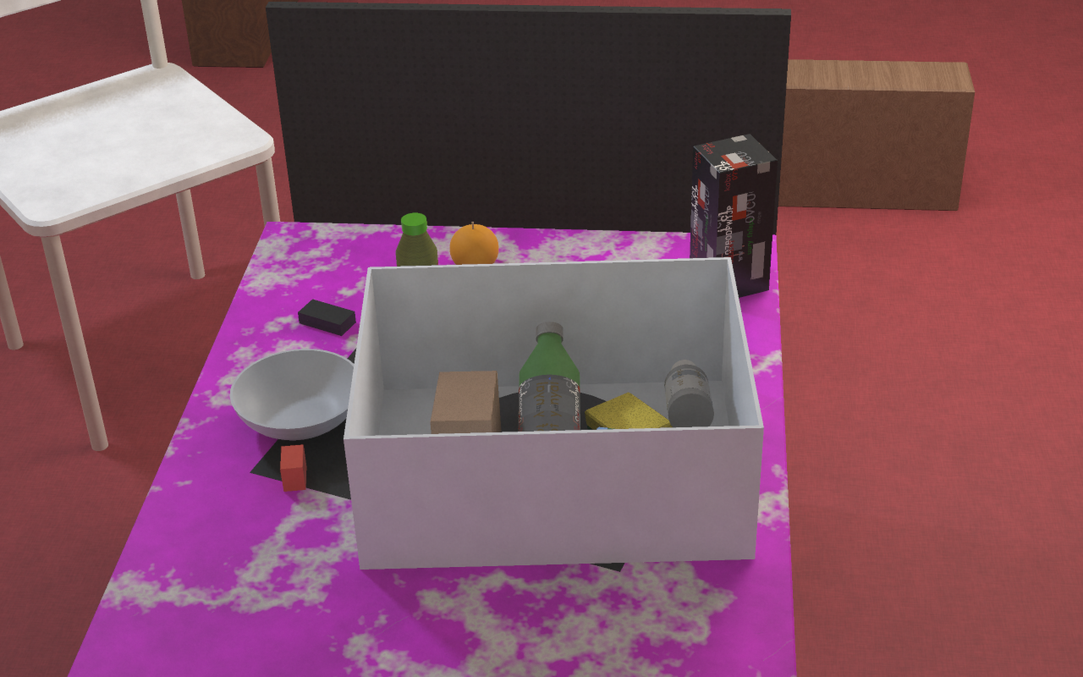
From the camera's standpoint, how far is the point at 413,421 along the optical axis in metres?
1.829

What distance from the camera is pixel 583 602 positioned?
5.233ft

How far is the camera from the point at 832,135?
327.1 centimetres

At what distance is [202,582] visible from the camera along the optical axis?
1631 mm

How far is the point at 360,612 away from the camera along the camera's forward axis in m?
1.592

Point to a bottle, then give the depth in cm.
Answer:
(688,396), 168.8 cm

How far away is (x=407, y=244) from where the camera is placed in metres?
1.916

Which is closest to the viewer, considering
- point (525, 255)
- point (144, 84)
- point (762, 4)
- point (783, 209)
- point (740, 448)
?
point (740, 448)

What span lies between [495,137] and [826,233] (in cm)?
120.3

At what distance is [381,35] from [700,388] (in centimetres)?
78.3

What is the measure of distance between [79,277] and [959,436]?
172.6 centimetres

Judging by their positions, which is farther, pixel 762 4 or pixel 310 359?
pixel 762 4

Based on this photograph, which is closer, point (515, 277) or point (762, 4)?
point (515, 277)

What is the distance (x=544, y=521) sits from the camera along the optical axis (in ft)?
5.267

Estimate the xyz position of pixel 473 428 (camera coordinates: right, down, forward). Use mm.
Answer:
(-70, 92, 1655)

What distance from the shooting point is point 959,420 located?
2.790 m

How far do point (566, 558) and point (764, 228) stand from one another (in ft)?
1.802

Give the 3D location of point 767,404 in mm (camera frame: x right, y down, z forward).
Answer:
(258, 76, 1843)
